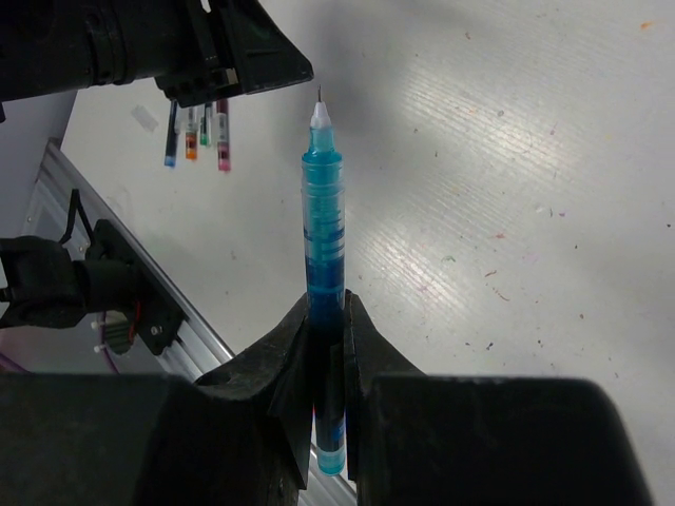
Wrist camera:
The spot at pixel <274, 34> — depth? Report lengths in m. approx. 0.291 metres
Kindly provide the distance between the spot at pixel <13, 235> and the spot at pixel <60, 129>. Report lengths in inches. approx. 7.9 inches
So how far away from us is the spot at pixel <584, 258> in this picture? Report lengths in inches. approx. 10.4 inches
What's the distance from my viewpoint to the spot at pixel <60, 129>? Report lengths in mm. approx. 624 millimetres
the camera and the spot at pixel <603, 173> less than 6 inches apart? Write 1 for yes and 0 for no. 0
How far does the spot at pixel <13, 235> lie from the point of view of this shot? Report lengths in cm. approx. 67.0 centimetres
